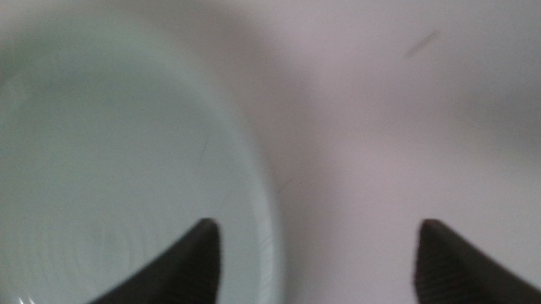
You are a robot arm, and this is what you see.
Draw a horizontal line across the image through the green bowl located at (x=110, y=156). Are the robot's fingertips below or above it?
below
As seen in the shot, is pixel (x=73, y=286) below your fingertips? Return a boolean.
true
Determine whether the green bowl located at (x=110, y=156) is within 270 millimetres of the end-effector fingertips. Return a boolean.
true
